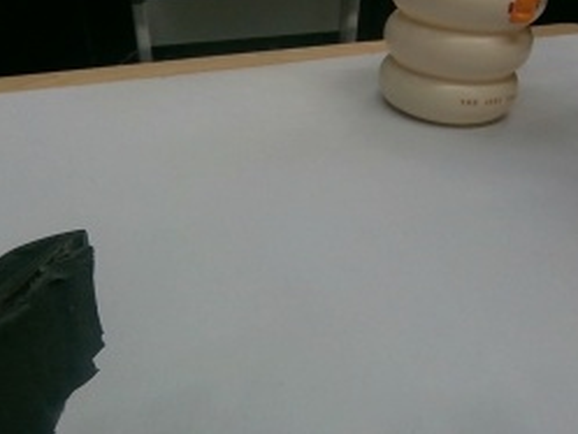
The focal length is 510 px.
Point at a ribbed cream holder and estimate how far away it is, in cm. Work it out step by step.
Location: (458, 35)
Edge pixels: (385, 31), (531, 48)
Apparent size = √((531 - 385)² + (48 - 31)²) = 147 px
True size ≈ 9.7 cm
Depth = focal length · true size / apparent size = 510 · 9.7 / 147 = 33.7 cm
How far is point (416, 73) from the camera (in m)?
0.347
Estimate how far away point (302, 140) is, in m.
0.333
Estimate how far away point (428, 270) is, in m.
0.234
